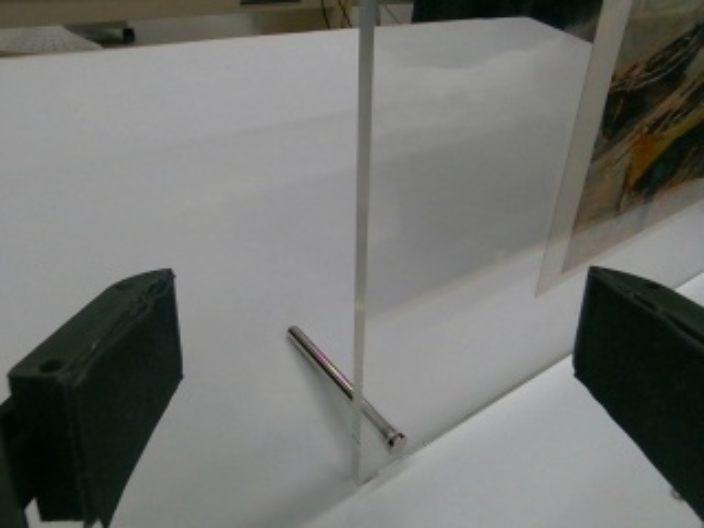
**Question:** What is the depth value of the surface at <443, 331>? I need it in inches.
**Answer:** It's roughly 6.0 inches from the lens.

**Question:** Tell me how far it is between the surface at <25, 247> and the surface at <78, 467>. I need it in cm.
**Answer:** My estimate is 20.3 centimetres.

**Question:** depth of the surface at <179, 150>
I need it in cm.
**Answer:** Somewhere near 30.1 centimetres.

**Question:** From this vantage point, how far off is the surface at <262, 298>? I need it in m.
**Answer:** About 0.219 metres.

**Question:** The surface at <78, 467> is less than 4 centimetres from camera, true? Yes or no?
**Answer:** no

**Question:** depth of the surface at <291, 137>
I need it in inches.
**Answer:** Roughly 13.1 inches from the viewpoint.

